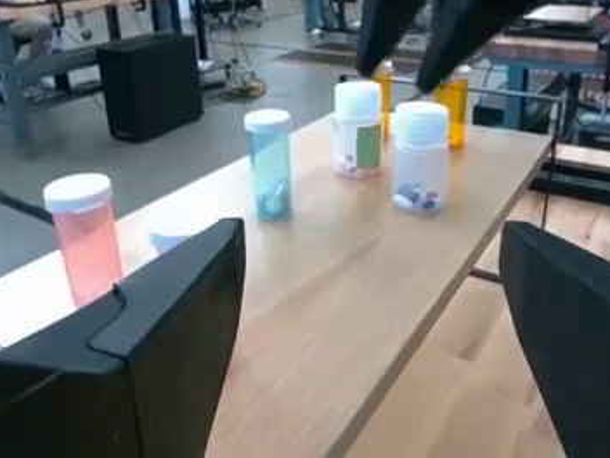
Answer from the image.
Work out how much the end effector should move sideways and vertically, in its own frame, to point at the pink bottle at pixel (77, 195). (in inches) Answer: Left by 4.6 in, down by 1.6 in.
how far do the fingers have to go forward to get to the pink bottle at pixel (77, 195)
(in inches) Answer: Around 4.5 in.
